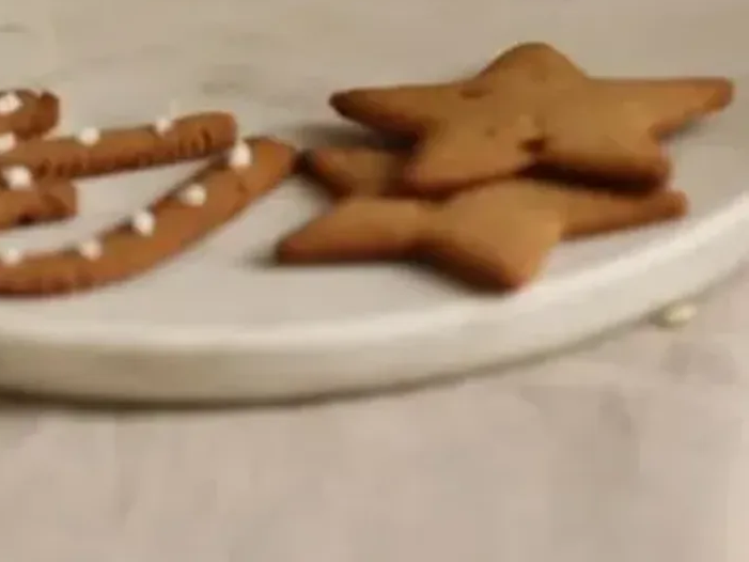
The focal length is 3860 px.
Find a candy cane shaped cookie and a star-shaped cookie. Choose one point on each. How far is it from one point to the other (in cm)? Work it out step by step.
Candy cane shaped cookie: at (83, 265), depth: about 81.7 cm
Star-shaped cookie: at (461, 221), depth: about 82.1 cm
Offset in the image plane: about 8.1 cm
Depth offset = 82.1 - 81.7 = 0.4 cm
Straight-line distance = sqrt(offset in the image plane^2 + depth offset^2) = sqrt(8.1^2 + 0.4^2) = 8.1 cm
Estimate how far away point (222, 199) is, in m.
0.84
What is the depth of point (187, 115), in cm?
86.8
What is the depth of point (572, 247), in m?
0.83
